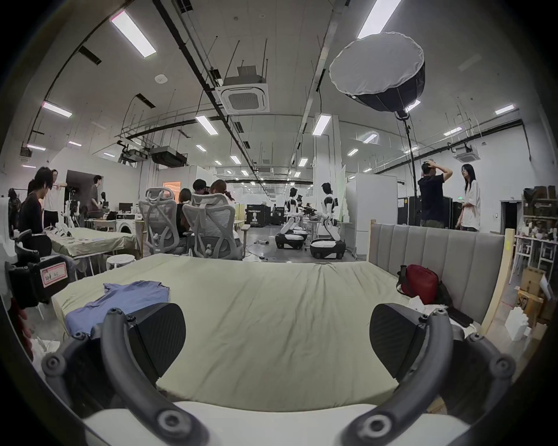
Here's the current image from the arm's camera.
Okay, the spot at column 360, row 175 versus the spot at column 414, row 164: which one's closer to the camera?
The spot at column 360, row 175.

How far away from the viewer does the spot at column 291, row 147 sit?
796 centimetres.

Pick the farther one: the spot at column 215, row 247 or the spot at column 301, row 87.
The spot at column 301, row 87.

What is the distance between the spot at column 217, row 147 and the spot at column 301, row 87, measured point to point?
535 centimetres.

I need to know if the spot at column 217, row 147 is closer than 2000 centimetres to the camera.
Yep.

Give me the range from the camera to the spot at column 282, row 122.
639 centimetres.

